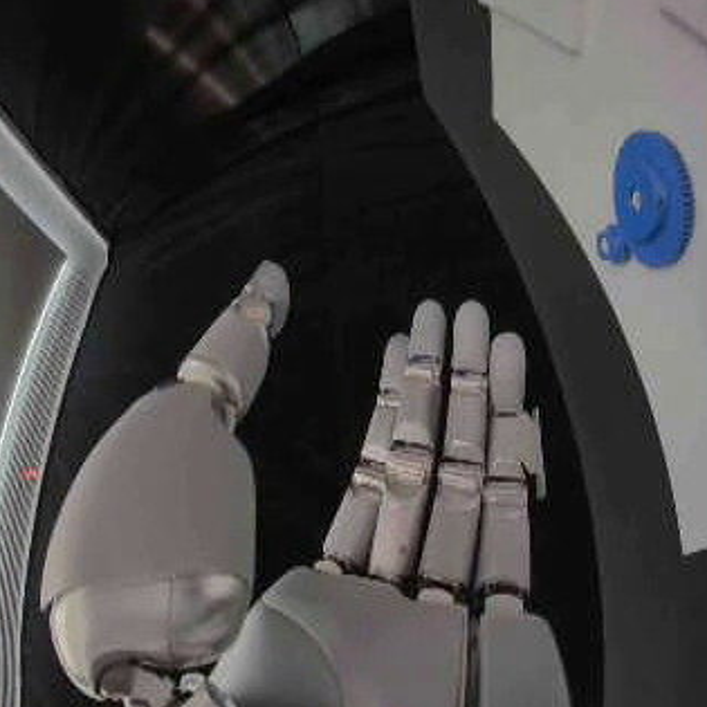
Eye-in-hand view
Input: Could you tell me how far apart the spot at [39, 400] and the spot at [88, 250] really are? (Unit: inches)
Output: 30.7 inches
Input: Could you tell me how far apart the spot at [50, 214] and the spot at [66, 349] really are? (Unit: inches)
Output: 25.2 inches
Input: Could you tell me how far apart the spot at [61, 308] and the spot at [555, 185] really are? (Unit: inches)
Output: 81.2 inches
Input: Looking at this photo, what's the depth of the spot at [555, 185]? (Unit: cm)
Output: 21.7 centimeters
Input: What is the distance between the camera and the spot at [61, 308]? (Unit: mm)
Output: 1209 millimeters
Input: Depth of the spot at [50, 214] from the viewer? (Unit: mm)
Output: 1085 millimeters
